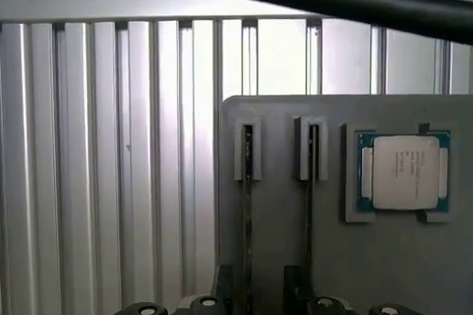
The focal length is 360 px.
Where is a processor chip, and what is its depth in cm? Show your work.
Location: (406, 183)
Edges: (407, 135), (407, 210)
Apparent size = 210 - 135 = 75 px
Real size ≈ 4.2 cm
Distance = focal length · real size / apparent size = 360 · 4.2 / 75 = 20.2 cm
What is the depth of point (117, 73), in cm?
22.7
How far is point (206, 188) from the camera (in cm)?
22.8
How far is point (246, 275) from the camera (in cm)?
21.7
